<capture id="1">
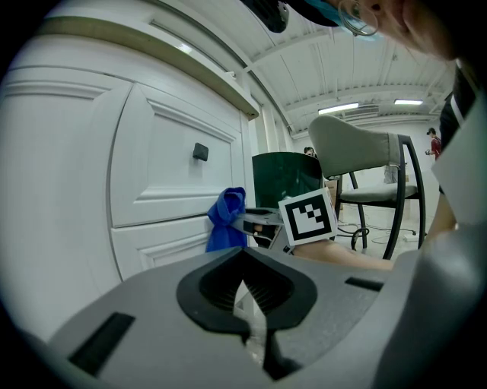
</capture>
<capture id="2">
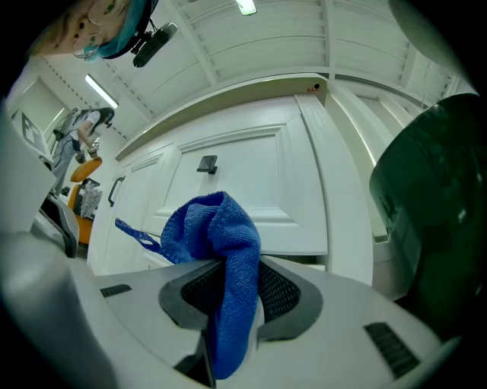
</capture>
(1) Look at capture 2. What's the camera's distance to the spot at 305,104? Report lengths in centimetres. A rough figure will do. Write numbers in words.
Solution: eighteen centimetres
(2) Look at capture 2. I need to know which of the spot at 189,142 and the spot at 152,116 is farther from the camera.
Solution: the spot at 152,116
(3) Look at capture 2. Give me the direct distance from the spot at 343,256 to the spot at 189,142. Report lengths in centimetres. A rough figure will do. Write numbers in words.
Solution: thirty-two centimetres
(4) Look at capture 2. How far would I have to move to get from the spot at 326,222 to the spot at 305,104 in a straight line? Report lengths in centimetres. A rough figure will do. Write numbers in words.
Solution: twenty-four centimetres
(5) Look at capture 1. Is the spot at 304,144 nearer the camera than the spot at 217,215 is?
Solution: no
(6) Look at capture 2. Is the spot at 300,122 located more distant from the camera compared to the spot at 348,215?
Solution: yes
